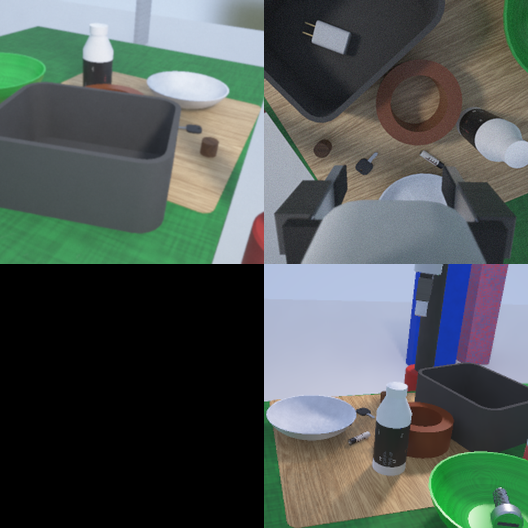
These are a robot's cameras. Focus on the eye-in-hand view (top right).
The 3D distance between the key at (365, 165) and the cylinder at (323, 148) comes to 7.4 cm.
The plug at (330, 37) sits 30.7 cm from the camera.
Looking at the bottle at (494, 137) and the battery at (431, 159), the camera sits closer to the bottle.
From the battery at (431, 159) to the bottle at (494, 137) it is 12.9 cm.
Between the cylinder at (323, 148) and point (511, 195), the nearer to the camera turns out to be the cylinder at (323, 148).
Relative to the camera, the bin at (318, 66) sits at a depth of 33.3 cm.
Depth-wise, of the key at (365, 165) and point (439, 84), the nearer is point (439, 84).
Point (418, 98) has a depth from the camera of 35.4 cm.
